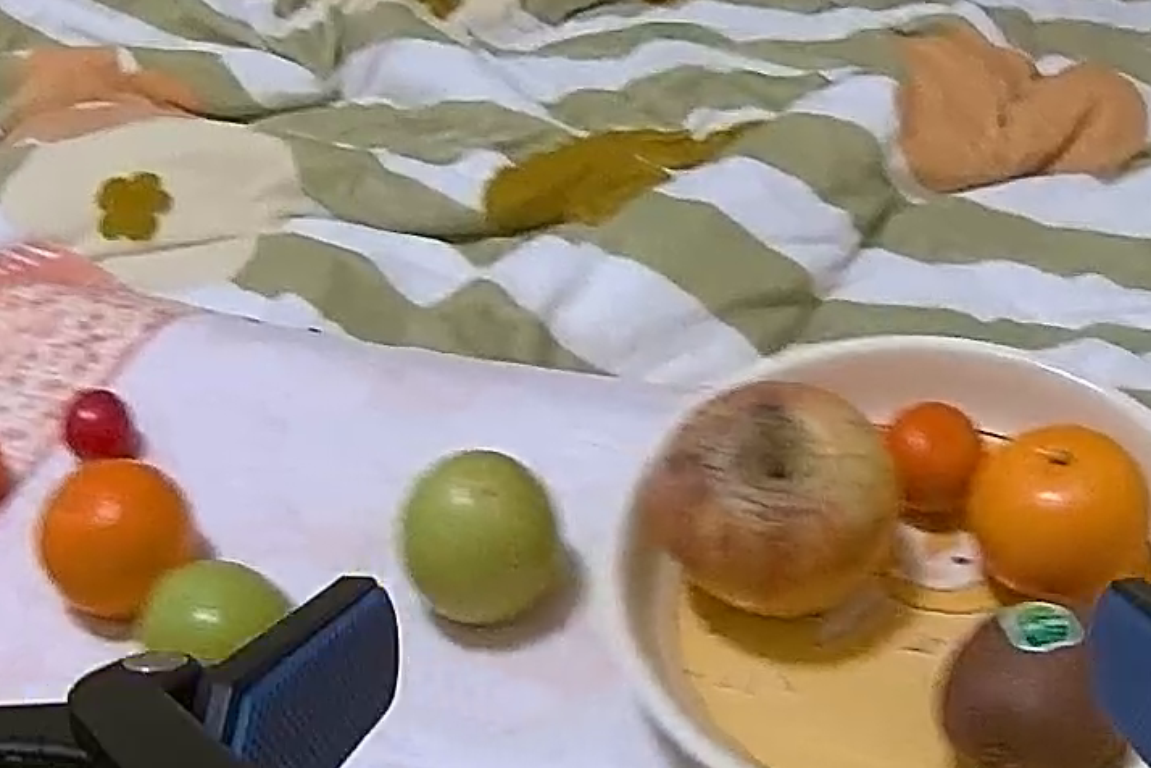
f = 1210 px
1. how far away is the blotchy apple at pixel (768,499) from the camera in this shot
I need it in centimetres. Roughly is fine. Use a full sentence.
The camera is separated from the blotchy apple at pixel (768,499) by 34 centimetres.
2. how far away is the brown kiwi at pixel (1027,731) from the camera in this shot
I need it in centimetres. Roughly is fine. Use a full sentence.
The camera is separated from the brown kiwi at pixel (1027,731) by 30 centimetres.
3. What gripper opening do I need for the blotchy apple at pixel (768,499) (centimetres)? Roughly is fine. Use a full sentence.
From the image, the width of the blotchy apple at pixel (768,499) is estimated at 7 centimetres.
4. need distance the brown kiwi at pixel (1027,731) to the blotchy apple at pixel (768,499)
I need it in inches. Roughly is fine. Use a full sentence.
The distance separating the brown kiwi at pixel (1027,731) and the blotchy apple at pixel (768,499) is roughly 4 inches.
